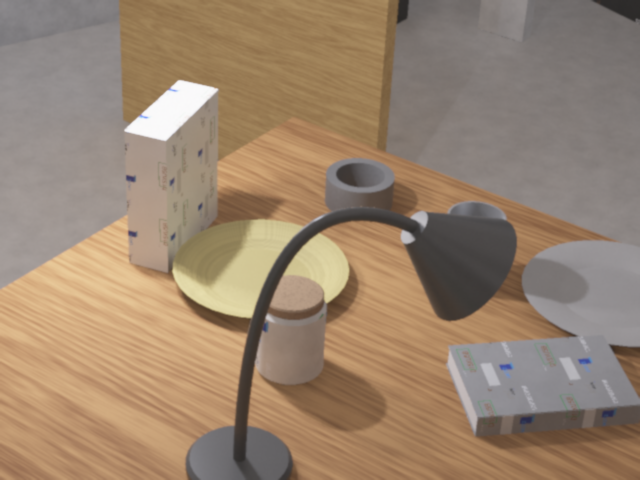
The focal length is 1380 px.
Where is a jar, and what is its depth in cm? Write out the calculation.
Position in the image: (293, 332)
Edge pixels: (284, 384), (307, 278)
Span in pixels = sqrt((307 - 284)^2 + (384 - 278)^2) = 108 px
Actual span ≈ 13.8 cm
Distance = focal length * actual span / span in pixels = 1380 * 13.8 / 108 = 176.3 cm
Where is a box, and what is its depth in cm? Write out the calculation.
Position in the image: (171, 174)
Edge pixels: (171, 89), (171, 269)
Span in pixels = 269 - 89 = 180 px
Actual span ≈ 25.5 cm
Distance = focal length * actual span / span in pixels = 1380 * 25.5 / 180 = 195.5 cm
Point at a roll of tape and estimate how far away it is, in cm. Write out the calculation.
Position in the image: (359, 184)
Edge pixels: (326, 184), (393, 184)
Span in pixels = 393 - 326 = 67 px
Actual span ≈ 10.2 cm
Distance = focal length * actual span / span in pixels = 1380 * 10.2 / 67 = 210.1 cm
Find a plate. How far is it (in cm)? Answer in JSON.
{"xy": [245, 260], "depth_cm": 199.1}
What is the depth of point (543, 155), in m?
3.952
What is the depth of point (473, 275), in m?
1.454
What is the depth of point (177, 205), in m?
1.936
